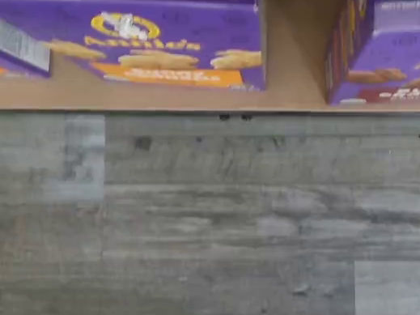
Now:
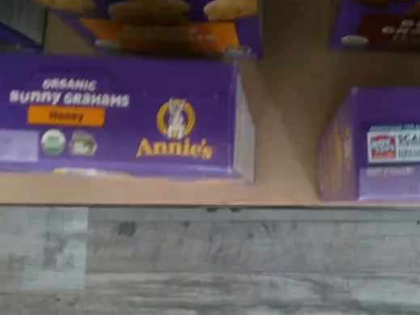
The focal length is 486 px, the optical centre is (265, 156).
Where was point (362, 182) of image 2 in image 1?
[376, 16]
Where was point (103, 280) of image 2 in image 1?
[120, 191]
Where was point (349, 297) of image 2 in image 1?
[353, 206]
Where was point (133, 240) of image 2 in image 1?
[148, 154]
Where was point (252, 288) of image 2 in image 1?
[262, 198]
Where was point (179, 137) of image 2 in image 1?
out of view
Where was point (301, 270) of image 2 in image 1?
[308, 182]
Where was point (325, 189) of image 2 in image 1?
[335, 81]
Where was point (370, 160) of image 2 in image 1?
out of view
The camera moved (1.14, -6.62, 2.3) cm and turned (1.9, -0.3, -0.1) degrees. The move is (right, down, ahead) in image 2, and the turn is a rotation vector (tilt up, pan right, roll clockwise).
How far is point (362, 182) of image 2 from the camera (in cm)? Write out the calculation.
Same point in image 1: (376, 16)
Lens distortion: small
With the camera's turn undone = (376, 16) rotated by (-1.9, 0.3, 0.1) degrees = (378, 33)
Parallax in y = 33 − 182 = -149 px
Pixels from centre = 33 − 156 = -123 px
Depth = (focal length × move down − pixels from centre × move ahead) ÷ parallax = (486 × (-6.62) − (-123) × 2.3) ÷ (-149) = (-3217.32 − (-282.9)) ÷ (-149) = -2934.42 ÷ (-149) = 19.7 cm
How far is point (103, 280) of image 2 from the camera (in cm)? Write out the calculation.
Same point in image 1: (120, 191)
Lens distortion: small
With the camera's turn undone = (120, 191) rotated by (-1.9, 0.3, 0.1) degrees = (122, 207)
Parallax in y = 207 − 280 = -73 px
Pixels from centre = 207 − 156 = 51 px
Depth = (focal length × move down − pixels from centre × move ahead) ÷ parallax = (486 × (-6.62) − 51 × 2.3) ÷ (-73) = (-3217.32 − 117.3) ÷ (-73) = -3334.62 ÷ (-73) = 45.7 cm
